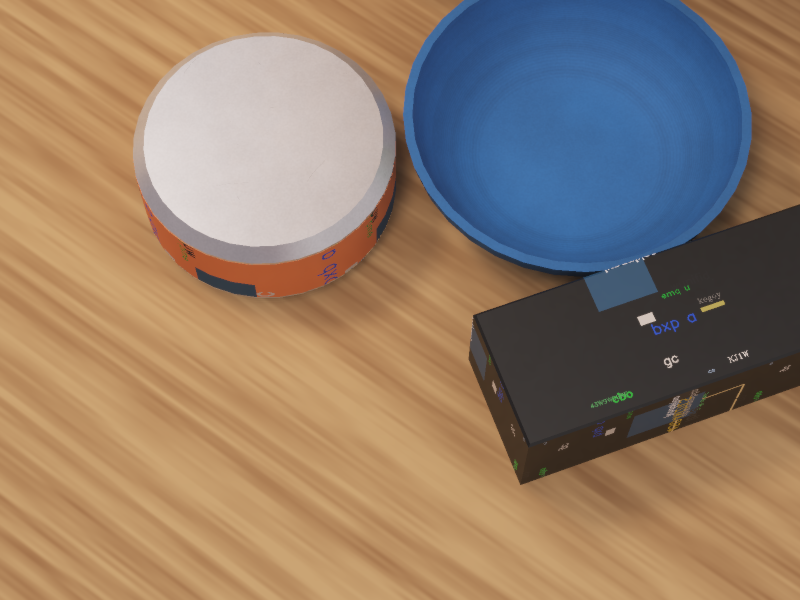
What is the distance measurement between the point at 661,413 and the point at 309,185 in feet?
0.430

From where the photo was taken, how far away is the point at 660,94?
1.924ft

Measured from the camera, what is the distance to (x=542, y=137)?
0.585 m

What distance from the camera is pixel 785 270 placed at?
52.7 cm

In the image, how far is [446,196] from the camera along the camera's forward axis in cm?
56.0

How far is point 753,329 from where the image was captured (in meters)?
0.519

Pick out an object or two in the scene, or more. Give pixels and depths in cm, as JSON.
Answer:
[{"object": "can", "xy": [266, 164], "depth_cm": 54.5}]

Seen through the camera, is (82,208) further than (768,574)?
Yes

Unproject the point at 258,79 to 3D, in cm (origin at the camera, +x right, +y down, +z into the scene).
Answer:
(-4.6, -7.2, 55.8)

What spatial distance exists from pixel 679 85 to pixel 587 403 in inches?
5.24

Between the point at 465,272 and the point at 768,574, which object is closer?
the point at 768,574

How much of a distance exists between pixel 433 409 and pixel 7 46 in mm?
202

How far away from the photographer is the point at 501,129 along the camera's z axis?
58.6 centimetres

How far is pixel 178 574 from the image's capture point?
527 millimetres

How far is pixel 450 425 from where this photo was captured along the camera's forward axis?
1.795 ft

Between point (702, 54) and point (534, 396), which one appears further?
point (702, 54)

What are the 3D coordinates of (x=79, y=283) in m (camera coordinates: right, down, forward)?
(-0.106, -0.005, 0.567)

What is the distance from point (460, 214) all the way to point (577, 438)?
8.8cm
